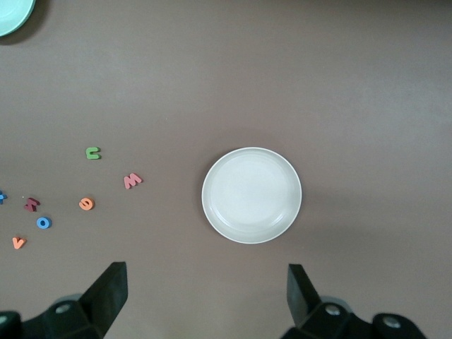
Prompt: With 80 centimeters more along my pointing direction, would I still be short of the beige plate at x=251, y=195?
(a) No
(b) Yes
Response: a

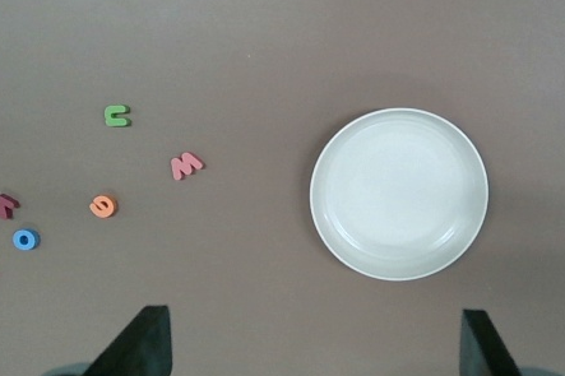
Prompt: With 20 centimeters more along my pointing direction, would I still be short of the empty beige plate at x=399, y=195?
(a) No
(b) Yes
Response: b

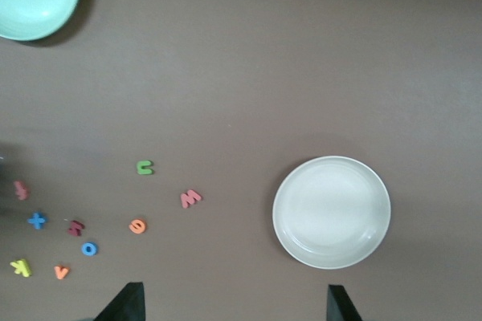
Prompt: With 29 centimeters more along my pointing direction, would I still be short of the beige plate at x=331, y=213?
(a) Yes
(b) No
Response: a

